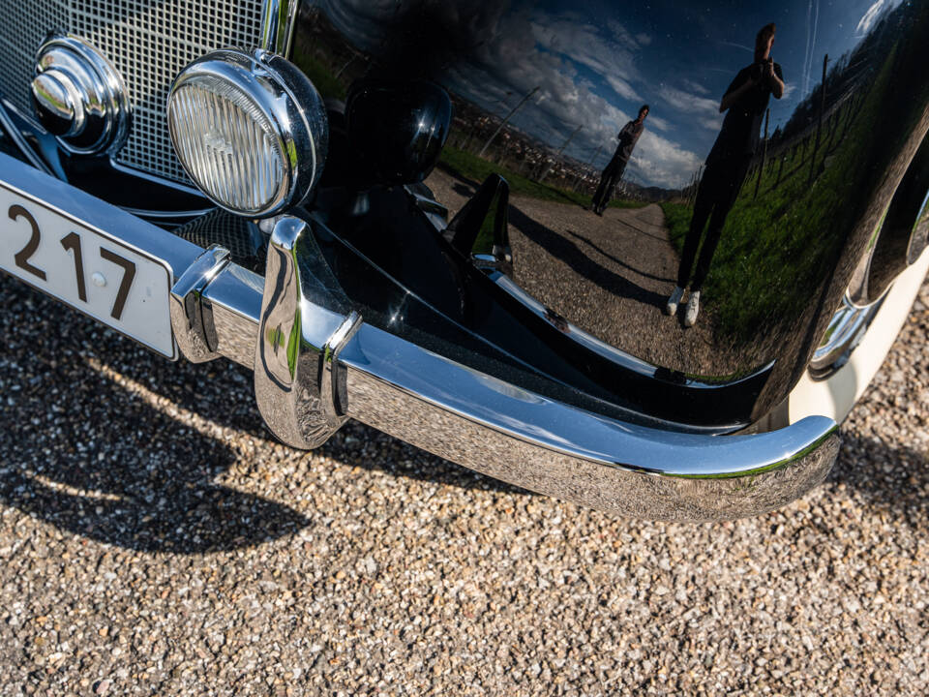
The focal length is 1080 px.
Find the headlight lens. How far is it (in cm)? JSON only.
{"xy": [249, 130], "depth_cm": 95.6}
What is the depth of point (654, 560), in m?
1.28
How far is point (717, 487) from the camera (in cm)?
93.8
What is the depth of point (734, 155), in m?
0.91
